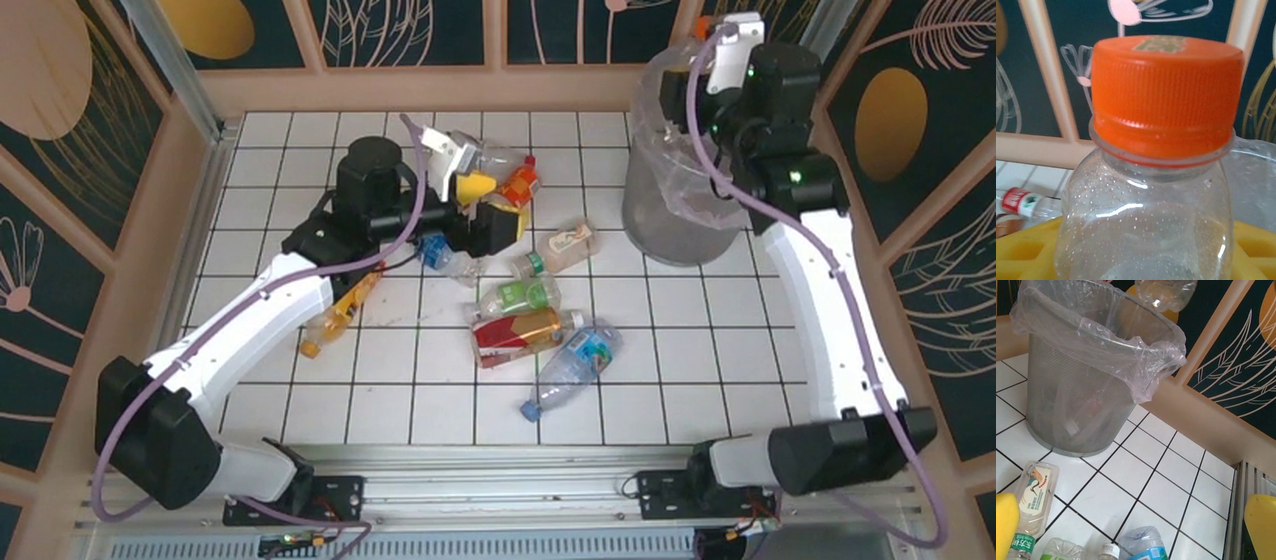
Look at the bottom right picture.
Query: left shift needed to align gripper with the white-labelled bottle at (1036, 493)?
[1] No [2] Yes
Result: 2
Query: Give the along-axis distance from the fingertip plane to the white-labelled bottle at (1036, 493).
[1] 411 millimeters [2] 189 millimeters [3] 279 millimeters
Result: 2
